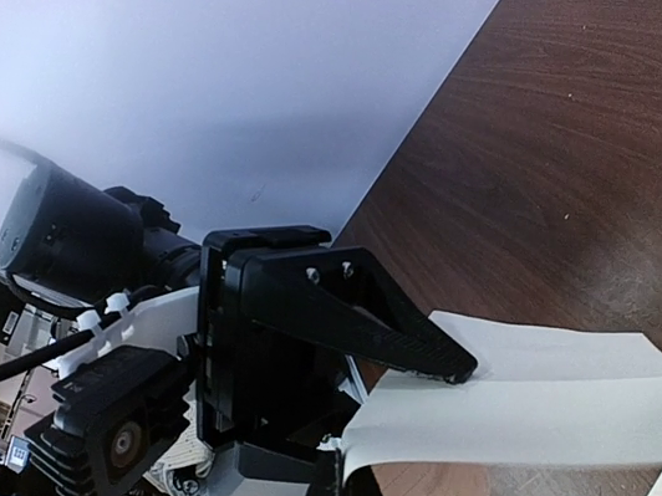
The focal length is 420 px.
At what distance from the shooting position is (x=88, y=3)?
1.615 ft

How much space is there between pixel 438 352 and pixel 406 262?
0.398m

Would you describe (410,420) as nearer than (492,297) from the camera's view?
Yes

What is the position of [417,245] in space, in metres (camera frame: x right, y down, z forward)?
(0.108, -0.003, 0.521)

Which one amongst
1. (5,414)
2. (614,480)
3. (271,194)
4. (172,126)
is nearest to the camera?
(614,480)

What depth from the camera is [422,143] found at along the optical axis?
611 millimetres

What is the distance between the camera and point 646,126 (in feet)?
0.965

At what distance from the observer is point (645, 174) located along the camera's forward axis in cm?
28.4

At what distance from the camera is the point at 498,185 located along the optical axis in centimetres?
43.8

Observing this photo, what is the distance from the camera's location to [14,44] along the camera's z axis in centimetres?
48.0

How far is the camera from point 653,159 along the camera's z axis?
0.279 m

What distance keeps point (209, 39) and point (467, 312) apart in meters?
0.526

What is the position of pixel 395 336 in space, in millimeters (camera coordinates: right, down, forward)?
(20, 28, 131)

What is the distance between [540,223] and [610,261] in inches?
3.56

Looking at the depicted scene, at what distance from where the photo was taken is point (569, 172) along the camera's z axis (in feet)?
1.177

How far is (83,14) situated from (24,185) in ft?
1.670

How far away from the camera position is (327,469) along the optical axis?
8.0 cm

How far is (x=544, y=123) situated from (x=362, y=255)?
352 mm

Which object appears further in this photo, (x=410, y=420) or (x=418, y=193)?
(x=418, y=193)

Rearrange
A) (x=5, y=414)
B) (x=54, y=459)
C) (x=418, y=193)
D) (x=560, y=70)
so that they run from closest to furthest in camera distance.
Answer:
(x=54, y=459), (x=560, y=70), (x=418, y=193), (x=5, y=414)

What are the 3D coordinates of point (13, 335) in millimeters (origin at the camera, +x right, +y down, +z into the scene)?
(-682, 187, 716)

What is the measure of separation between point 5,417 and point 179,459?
3.567m

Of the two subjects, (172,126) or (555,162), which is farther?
(172,126)
